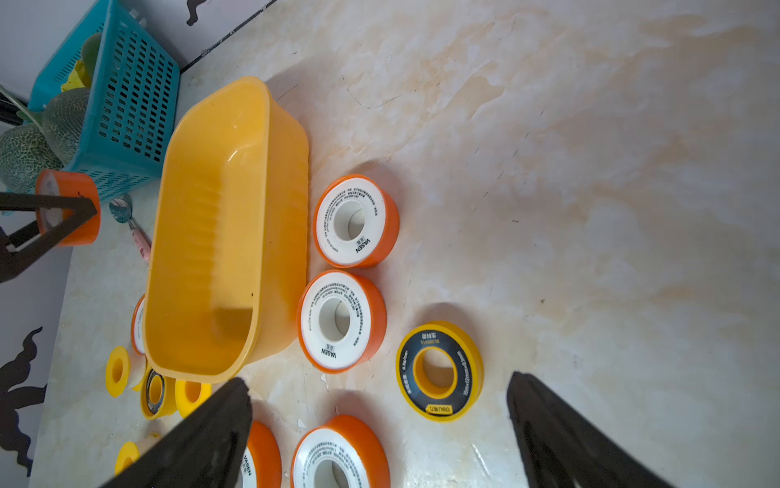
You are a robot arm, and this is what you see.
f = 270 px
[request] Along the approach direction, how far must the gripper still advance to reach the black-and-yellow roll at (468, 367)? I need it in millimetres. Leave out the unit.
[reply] 56
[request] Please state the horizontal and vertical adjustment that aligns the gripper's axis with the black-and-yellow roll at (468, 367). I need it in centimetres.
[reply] 5.3 right, then 5.7 down
